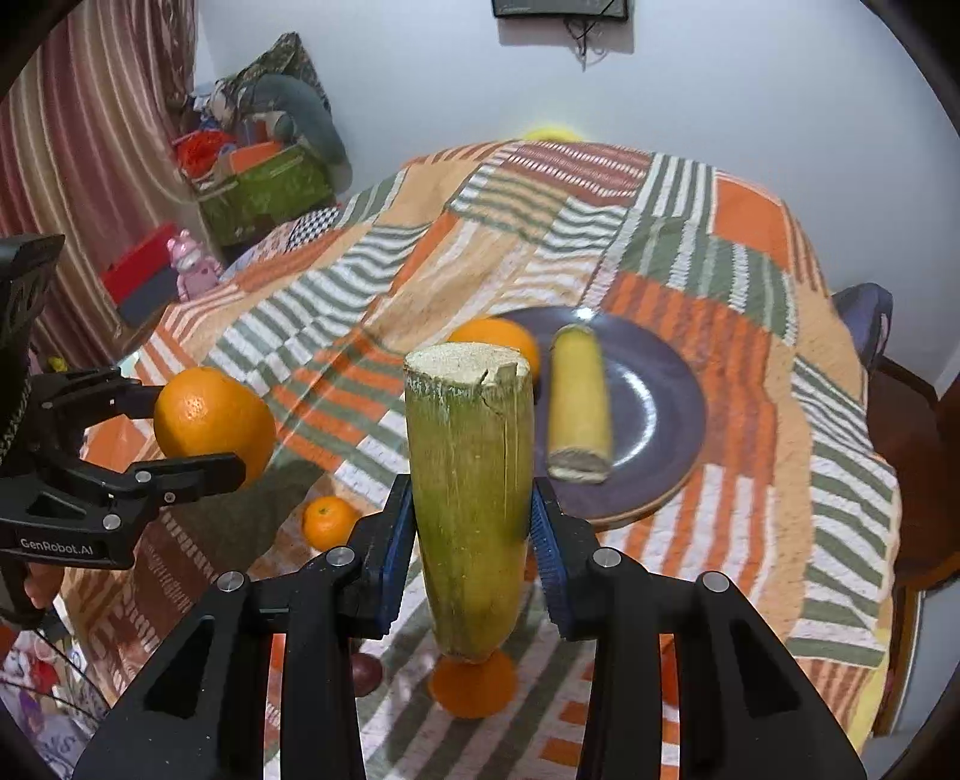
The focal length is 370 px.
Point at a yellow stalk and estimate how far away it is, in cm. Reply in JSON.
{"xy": [579, 402], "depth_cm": 20.3}
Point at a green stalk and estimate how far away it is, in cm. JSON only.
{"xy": [471, 480], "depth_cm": 9.0}
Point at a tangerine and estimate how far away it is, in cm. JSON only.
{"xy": [329, 522], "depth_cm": 18.2}
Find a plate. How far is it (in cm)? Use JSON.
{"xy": [666, 414], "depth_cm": 21.4}
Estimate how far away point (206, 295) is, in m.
0.346
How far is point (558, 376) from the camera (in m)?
0.228
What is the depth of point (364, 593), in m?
0.068
